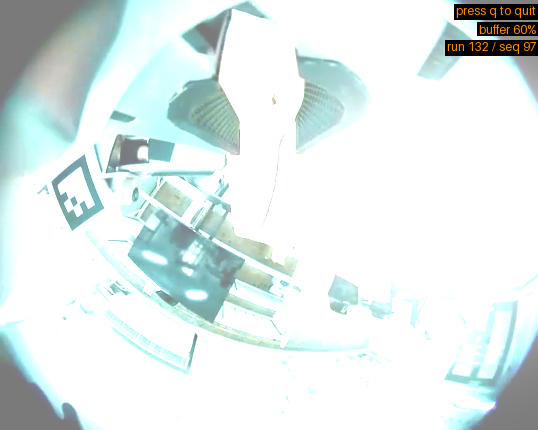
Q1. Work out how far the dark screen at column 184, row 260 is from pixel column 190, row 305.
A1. 44 cm.

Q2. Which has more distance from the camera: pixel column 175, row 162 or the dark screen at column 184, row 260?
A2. The dark screen at column 184, row 260.

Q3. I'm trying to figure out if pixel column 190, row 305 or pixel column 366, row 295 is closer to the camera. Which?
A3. Pixel column 190, row 305.

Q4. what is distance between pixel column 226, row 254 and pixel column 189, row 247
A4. 39 cm.

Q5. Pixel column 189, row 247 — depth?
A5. 114 cm.

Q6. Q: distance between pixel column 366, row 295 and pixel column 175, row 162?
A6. 192 cm.

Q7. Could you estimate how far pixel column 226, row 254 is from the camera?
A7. 118 cm.

